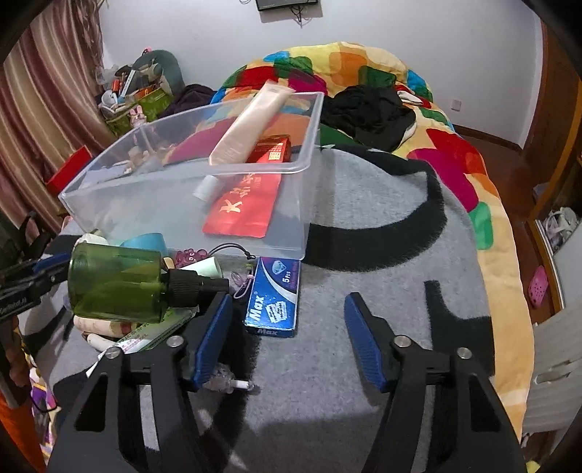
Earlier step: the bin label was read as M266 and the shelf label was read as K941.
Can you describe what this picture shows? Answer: Black gripper fingers reach over a grey surface toward a small blue rectangular item, with a clear plastic bin, a green bottle and other clutter nearby and a colourful patchwork cover behind.
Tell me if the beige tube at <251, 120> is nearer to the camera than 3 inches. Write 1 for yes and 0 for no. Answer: 0
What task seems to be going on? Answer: Picking up items around a clear bin.
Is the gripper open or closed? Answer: The gripper is open.
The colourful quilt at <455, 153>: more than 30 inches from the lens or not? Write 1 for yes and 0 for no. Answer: 0
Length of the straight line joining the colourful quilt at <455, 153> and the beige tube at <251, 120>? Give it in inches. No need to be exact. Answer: 19
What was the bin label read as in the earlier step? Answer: The bin label was read as M266.
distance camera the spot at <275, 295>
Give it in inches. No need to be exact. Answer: 5
